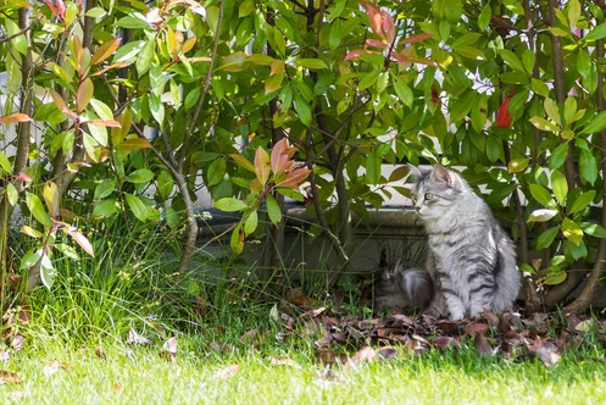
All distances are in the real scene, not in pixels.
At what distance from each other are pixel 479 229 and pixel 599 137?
79cm

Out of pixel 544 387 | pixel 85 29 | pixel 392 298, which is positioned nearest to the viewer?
pixel 544 387

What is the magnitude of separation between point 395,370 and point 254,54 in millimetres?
2153

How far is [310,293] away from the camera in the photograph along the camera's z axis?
9199mm

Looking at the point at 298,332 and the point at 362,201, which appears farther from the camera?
the point at 362,201

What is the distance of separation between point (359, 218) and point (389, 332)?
97.0 inches

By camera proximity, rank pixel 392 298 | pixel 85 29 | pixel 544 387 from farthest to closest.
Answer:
pixel 392 298 → pixel 85 29 → pixel 544 387

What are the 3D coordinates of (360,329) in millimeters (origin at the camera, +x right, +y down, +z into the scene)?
(228, 508, 7814)

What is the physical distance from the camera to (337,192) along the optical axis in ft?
31.6

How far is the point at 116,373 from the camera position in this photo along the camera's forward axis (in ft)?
21.5

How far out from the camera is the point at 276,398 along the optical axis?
19.0 ft

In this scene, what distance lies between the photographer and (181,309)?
8.34 metres

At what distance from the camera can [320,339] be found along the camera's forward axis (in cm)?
745

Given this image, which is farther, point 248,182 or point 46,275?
point 248,182

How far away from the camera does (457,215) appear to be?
883 cm

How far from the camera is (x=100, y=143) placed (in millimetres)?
6647

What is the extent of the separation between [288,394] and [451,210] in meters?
3.12

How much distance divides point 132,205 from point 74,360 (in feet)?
3.07

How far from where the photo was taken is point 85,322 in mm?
7600

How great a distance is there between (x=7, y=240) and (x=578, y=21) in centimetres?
251

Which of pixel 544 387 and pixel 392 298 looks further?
pixel 392 298

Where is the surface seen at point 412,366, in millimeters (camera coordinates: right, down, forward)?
(371, 555, 6636)

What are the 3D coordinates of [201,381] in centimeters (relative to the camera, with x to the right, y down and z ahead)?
(-33, 58, 632)
